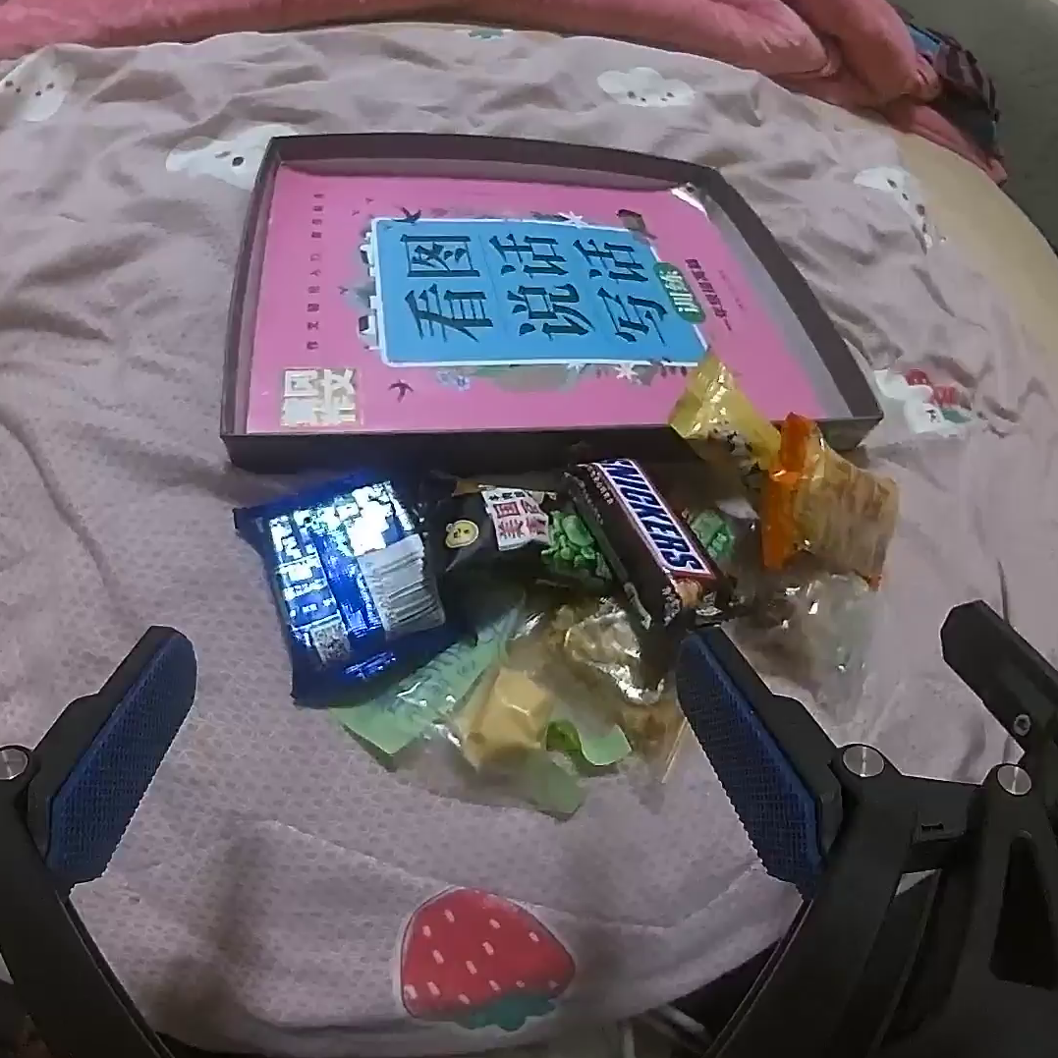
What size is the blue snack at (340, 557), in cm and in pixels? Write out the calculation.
Real span ≈ 6.6 cm
Opposite edges: (317, 487), (381, 679)
Span in the image = √((381 - 317)² + (679 - 487)²) = 202 px
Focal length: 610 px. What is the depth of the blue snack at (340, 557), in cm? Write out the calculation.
Distance = focal length · real span / span in the image = 610 · 6.6 / 202 = 19.9 cm
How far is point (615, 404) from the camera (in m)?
0.263
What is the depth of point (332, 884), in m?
0.148
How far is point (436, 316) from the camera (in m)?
0.281
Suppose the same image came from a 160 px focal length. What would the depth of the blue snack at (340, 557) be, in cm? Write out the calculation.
Distance = focal length · real span / span in the image = 160 · 6.6 / 202 = 5.2 cm
